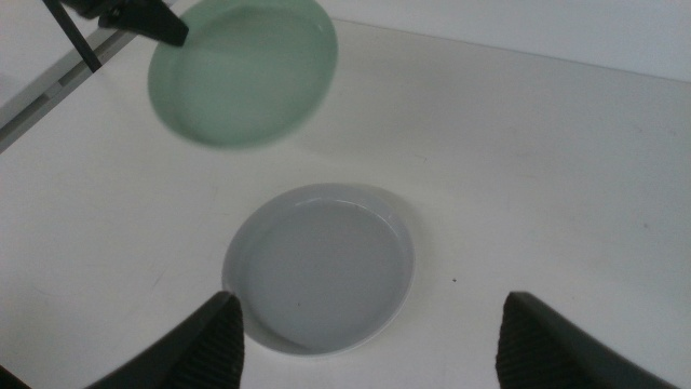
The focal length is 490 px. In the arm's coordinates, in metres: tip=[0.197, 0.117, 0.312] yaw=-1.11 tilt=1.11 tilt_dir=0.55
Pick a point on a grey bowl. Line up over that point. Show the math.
Grey bowl: at (321, 265)
Spot straight below the gripper: below the picture
Offset right in the picture ≈ -0.081 m
Offset up in the picture ≈ 0.217 m
Picture right, in the arm's axes = (cos(yaw), sin(yaw)) = (cos(-1.11), sin(-1.11)) = (0.445, -0.896)
Picture up, in the arm's axes = (-sin(yaw), cos(yaw)) = (0.896, 0.445)
Move = offset right × picture right + offset up × picture up = -0.081 × (0.445, -0.896) + 0.217 × (0.896, 0.445) = (0.158, 0.169) m
Target = tip + move = (0.197, 0.117) + (0.158, 0.169) = (0.355, 0.286) m
Distance to move = √(0.158² + 0.169²) = 0.231 m
Lined up before moving (within 0.02 m)? 0.231 ≥ 0.02, so no
